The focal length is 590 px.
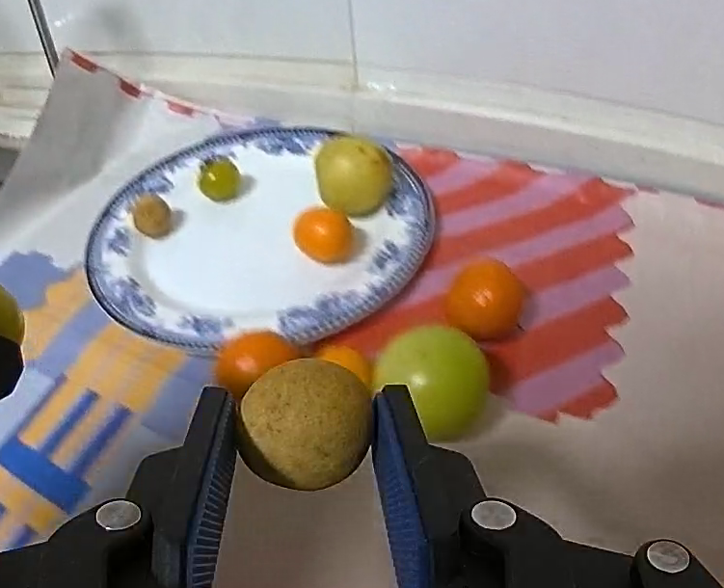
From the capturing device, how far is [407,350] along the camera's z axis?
0.785 ft

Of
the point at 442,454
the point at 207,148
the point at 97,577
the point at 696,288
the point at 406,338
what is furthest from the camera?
the point at 207,148

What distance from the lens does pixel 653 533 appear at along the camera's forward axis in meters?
0.215

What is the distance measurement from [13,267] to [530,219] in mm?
350

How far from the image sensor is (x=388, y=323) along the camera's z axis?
1.018ft

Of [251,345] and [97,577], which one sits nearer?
[97,577]

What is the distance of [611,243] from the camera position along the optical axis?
0.344m

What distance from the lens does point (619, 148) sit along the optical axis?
1.170 feet

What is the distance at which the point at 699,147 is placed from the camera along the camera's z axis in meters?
0.338

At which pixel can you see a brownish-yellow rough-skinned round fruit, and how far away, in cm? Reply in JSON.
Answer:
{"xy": [304, 424], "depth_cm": 10.6}

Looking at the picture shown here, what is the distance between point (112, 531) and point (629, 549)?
0.212 m

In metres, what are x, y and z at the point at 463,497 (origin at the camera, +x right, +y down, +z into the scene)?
(0.016, 0.032, 0.088)

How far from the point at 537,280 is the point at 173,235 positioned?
22.9 cm

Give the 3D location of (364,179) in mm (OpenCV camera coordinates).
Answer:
(2, -67, 347)

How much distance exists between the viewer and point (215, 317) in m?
0.311

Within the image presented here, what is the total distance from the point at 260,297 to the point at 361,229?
78 mm

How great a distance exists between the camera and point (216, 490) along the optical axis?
92mm

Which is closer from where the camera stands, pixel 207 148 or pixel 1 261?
pixel 1 261
